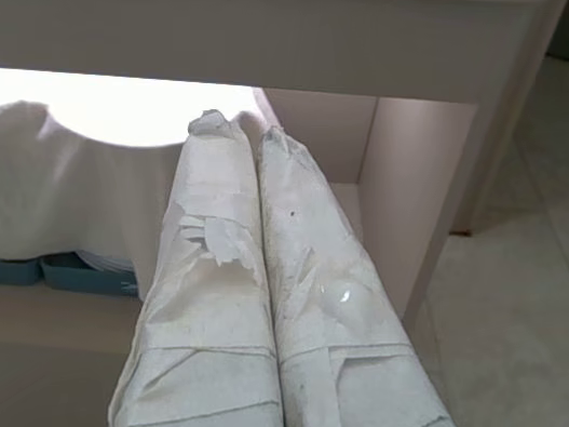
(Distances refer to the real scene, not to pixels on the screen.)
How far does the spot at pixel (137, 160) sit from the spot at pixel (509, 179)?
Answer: 1.219 m
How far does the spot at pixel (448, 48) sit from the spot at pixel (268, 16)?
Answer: 0.139 m
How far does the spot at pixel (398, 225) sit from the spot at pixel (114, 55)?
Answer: 0.399 m
